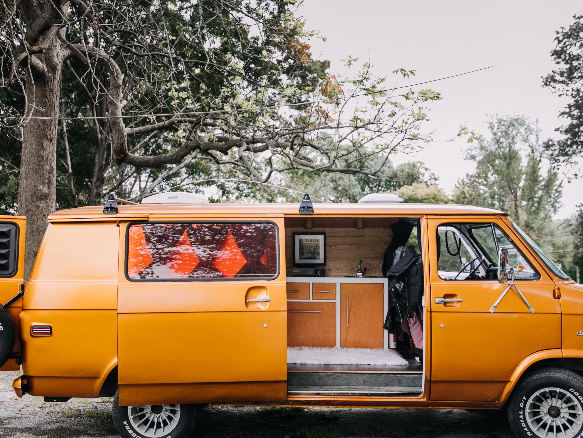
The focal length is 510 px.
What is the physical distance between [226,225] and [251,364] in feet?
4.50

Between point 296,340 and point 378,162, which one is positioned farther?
point 378,162

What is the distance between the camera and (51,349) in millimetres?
4631

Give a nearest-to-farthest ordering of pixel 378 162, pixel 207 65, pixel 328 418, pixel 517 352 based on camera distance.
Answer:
1. pixel 517 352
2. pixel 328 418
3. pixel 207 65
4. pixel 378 162

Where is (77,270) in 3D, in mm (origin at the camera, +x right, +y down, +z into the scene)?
(-2035, 490, 4792)

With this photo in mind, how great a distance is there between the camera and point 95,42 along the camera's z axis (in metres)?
11.1

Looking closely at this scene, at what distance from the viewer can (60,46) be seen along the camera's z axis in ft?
30.2

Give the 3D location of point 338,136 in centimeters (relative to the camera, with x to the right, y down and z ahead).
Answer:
(93, -160, 1007)

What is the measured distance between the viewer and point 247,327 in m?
4.75

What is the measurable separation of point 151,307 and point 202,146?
6478 mm

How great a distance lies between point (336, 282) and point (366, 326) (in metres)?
0.72

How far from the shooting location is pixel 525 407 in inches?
192

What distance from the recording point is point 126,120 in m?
14.2

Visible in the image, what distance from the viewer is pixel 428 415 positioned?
6.18m

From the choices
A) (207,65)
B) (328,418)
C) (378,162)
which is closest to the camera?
(328,418)

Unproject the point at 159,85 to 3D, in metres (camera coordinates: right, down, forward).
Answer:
(-3.21, -3.23, 12.40)

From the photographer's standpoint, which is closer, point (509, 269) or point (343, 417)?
point (509, 269)

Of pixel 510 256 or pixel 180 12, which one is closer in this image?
pixel 510 256

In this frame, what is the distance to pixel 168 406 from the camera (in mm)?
4896

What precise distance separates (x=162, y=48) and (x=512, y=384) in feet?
23.6

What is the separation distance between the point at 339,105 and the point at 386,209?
519cm

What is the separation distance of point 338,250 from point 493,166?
112ft

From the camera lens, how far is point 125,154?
10.00m
